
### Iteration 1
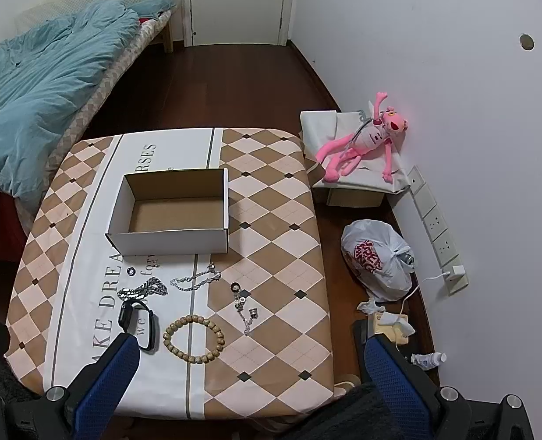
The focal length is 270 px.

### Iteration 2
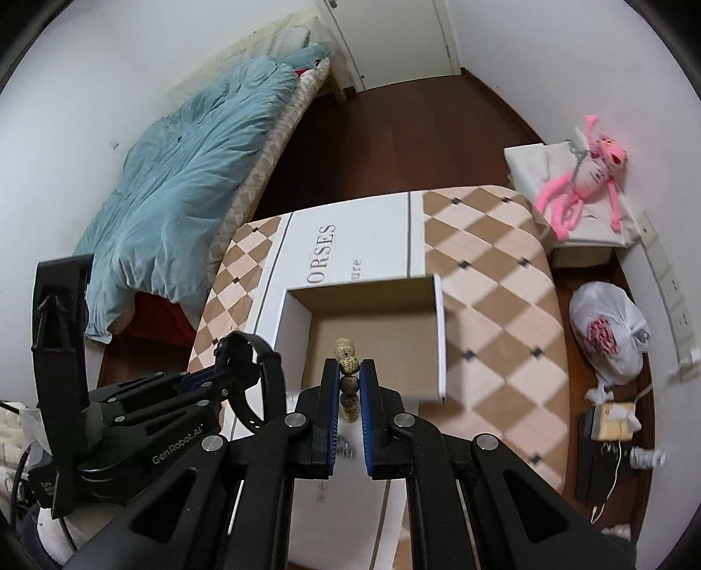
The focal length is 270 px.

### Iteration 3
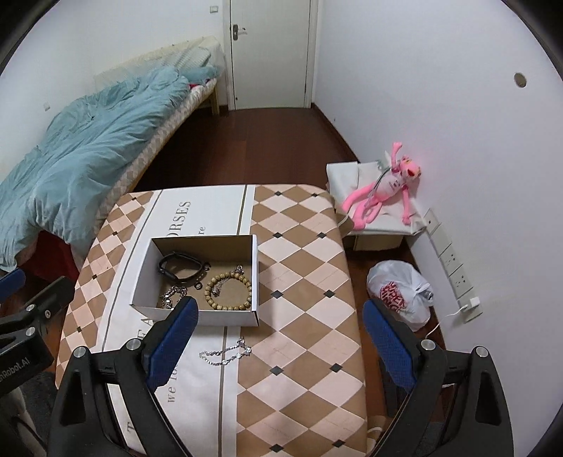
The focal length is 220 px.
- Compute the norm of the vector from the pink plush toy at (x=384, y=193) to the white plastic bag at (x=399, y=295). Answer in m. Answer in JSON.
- {"estimate_m": 0.430}
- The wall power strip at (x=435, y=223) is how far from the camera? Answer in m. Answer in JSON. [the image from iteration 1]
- {"estimate_m": 0.762}
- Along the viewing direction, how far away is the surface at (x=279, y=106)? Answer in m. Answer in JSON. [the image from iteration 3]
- {"estimate_m": 2.151}
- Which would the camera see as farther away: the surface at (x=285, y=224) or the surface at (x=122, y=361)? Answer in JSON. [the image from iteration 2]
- {"estimate": "surface at (x=122, y=361)"}
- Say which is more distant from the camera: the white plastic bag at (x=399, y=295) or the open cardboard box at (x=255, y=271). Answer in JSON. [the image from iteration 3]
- {"estimate": "white plastic bag"}
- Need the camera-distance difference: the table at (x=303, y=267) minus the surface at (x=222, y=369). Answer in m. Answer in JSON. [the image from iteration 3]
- {"estimate_m": 0.109}
